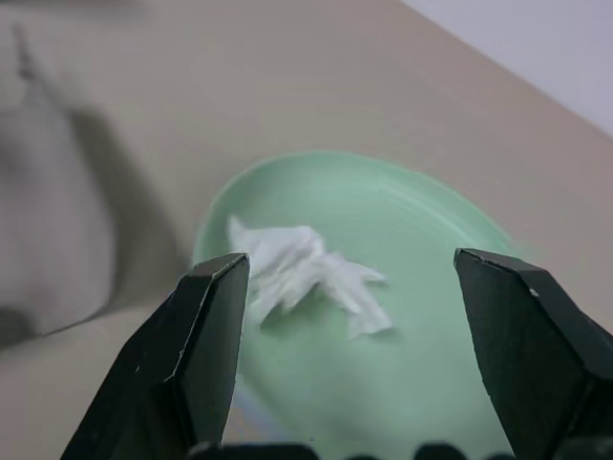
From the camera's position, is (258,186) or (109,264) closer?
(109,264)

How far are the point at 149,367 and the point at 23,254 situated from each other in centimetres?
15.7

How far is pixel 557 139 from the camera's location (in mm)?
467

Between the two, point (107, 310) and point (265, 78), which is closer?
point (107, 310)

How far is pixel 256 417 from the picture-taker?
0.162 meters

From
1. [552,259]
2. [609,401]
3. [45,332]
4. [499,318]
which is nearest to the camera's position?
[609,401]

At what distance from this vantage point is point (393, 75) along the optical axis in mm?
425

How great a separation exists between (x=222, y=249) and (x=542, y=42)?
0.544 metres

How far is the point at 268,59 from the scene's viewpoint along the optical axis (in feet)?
1.198

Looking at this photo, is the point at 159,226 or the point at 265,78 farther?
the point at 265,78

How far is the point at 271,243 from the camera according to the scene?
7.25 inches

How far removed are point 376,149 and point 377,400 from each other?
0.659 ft

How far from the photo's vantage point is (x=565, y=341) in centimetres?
6.4

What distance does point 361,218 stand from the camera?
0.257 metres

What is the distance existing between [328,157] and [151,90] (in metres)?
0.138

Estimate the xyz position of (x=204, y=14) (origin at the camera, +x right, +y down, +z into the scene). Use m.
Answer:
(-0.097, -0.204, 0.385)

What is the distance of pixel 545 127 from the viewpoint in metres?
0.476

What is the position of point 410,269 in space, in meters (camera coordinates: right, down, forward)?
(0.062, 0.024, 0.247)

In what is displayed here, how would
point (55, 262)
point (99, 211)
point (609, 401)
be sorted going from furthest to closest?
point (99, 211), point (55, 262), point (609, 401)

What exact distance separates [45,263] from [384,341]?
161 mm

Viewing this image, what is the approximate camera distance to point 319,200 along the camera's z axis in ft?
0.812

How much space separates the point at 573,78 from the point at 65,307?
1.988 ft

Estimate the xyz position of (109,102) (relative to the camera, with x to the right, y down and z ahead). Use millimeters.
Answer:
(-128, -83, 264)
